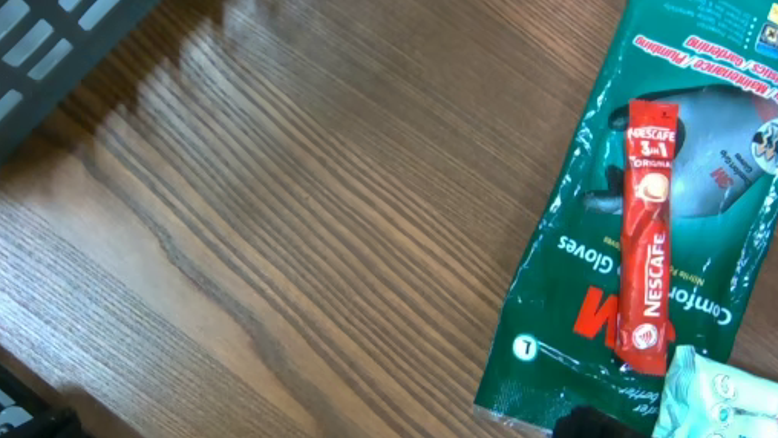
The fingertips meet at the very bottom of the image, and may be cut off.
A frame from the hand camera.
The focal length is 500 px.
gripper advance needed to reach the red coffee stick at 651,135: 21.4 centimeters
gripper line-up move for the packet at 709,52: 22.2 centimeters right, 5.4 centimeters up
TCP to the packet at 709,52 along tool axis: 24.0 centimeters
